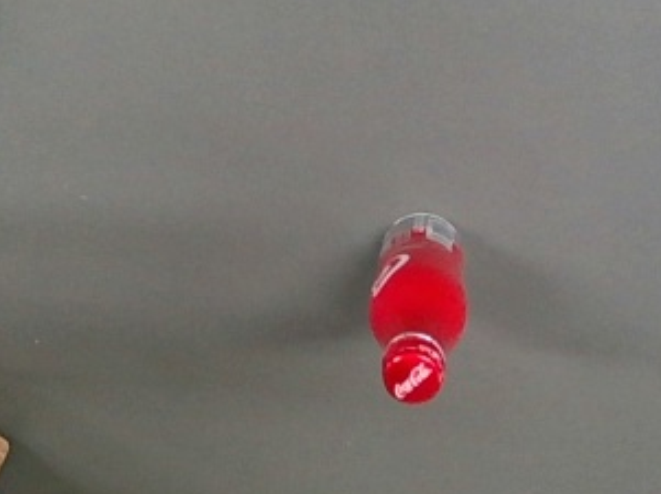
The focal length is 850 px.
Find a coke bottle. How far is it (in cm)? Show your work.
Pixel: (420, 293)
Edges: (370, 308), (466, 308)
Apparent span = 466 − 370 = 96 px
True span ≈ 4.9 cm
Depth = focal length × true span ÷ apparent span = 850 × 4.9 ÷ 96 = 43.4 cm
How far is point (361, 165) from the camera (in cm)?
53.3
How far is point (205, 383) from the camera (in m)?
0.583
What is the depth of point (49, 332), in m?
0.579
